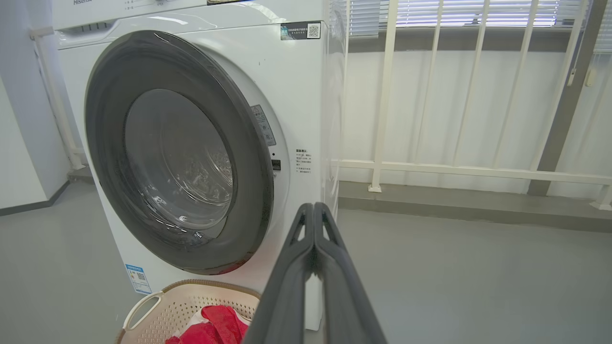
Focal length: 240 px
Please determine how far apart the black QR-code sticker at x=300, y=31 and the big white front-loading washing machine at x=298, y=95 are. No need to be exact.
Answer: Measured in 3D, the distance from the black QR-code sticker at x=300, y=31 to the big white front-loading washing machine at x=298, y=95 is 4 inches.
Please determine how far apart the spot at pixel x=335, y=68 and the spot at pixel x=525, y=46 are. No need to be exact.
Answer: Measured in 3D, the distance from the spot at pixel x=335, y=68 to the spot at pixel x=525, y=46 is 44 inches.
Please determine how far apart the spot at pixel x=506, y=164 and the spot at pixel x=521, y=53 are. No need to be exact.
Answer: Measured in 3D, the distance from the spot at pixel x=506, y=164 to the spot at pixel x=521, y=53 is 23 inches.
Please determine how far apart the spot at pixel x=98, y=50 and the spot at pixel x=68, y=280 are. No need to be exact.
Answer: Measured in 3D, the distance from the spot at pixel x=98, y=50 to the spot at pixel x=68, y=280 is 34 inches.
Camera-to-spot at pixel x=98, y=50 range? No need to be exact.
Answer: In camera coordinates, the spot at pixel x=98, y=50 has a depth of 19 inches.
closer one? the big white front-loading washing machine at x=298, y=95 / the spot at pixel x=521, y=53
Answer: Comparing the big white front-loading washing machine at x=298, y=95 with the spot at pixel x=521, y=53, the nearer to the camera is the big white front-loading washing machine at x=298, y=95.
